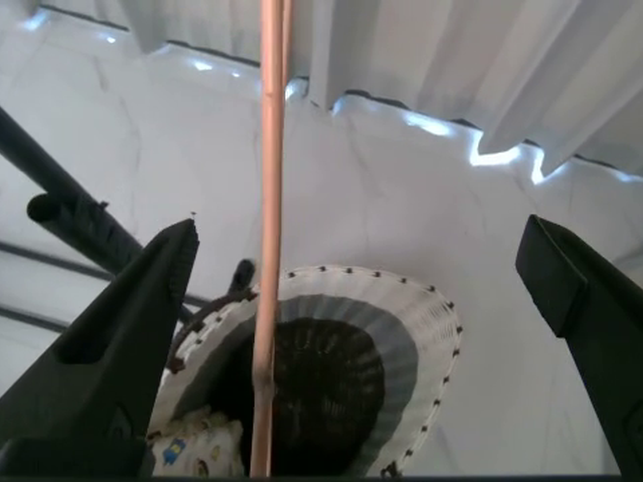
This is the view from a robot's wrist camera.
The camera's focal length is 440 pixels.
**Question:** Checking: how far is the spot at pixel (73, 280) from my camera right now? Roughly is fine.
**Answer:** Depth: 105 centimetres.

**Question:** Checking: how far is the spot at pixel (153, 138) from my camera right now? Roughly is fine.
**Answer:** Depth: 119 centimetres.

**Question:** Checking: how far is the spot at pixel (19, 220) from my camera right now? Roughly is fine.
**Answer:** Depth: 109 centimetres.

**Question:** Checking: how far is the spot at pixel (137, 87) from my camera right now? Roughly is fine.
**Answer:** Depth: 124 centimetres.

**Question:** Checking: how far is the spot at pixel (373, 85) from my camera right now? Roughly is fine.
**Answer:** Depth: 120 centimetres.

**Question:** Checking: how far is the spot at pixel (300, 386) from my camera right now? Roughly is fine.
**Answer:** Depth: 98 centimetres.

